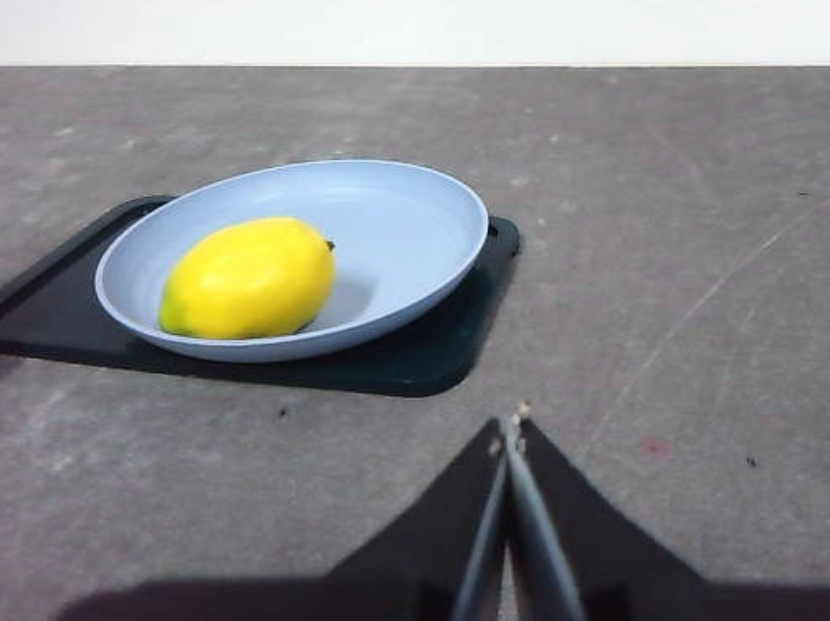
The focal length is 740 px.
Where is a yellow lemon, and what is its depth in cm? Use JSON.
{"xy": [250, 276], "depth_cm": 32.5}
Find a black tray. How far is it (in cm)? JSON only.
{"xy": [430, 354], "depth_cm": 34.8}
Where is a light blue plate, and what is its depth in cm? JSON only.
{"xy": [399, 222], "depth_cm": 44.4}
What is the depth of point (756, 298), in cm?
38.6
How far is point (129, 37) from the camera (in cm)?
80.6
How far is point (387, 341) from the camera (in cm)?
36.0
